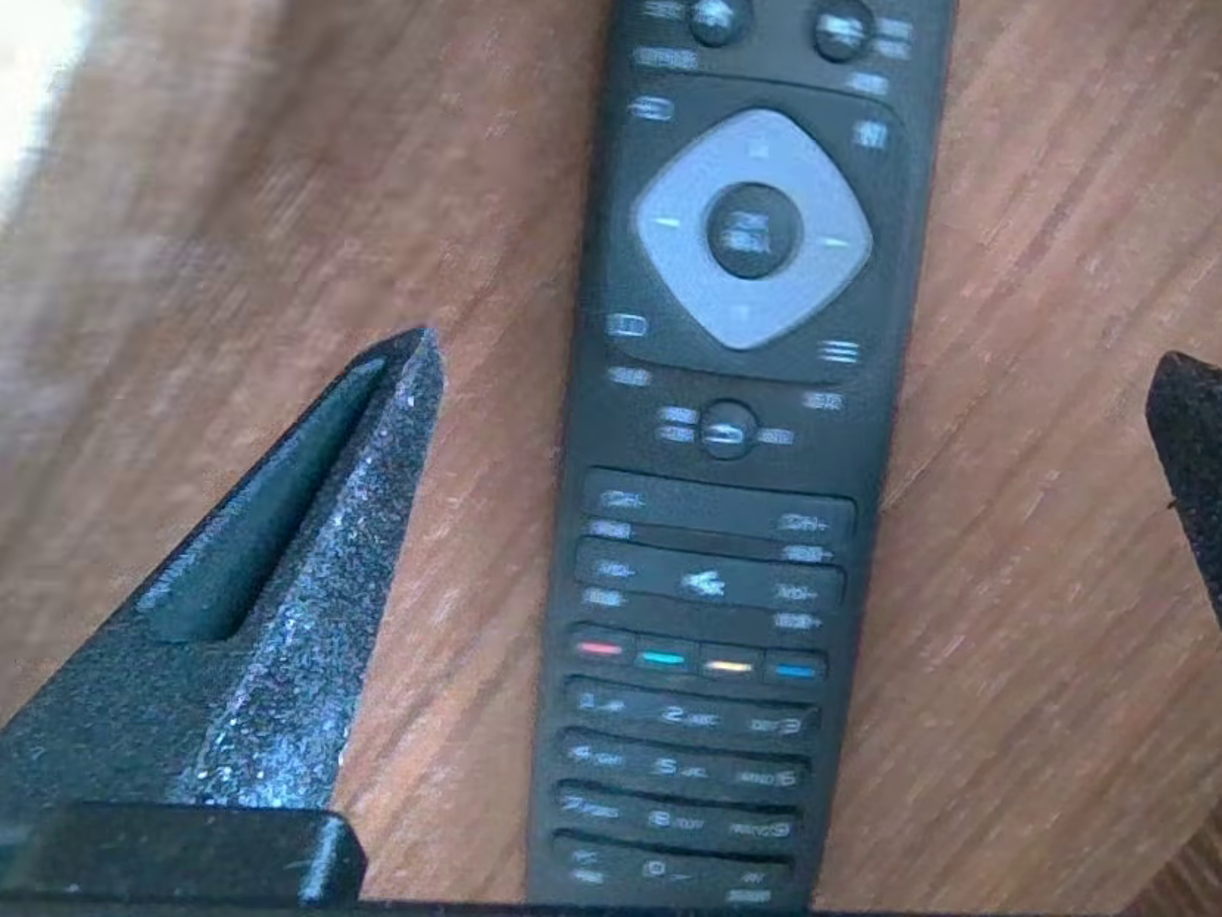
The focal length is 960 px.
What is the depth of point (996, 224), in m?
0.155
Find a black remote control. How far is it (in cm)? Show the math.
Pixel: (742, 342)
Opposite edges: (572, 358), (894, 396)
Size in pixels = √((894 - 572)² + (396 - 358)²) = 324 px
Physical size ≈ 4.8 cm
Distance = focal length × physical size / size in pixels = 960 × 4.8 / 324 = 14.2 cm
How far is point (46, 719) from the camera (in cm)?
6.8
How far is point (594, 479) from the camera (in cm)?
14.5
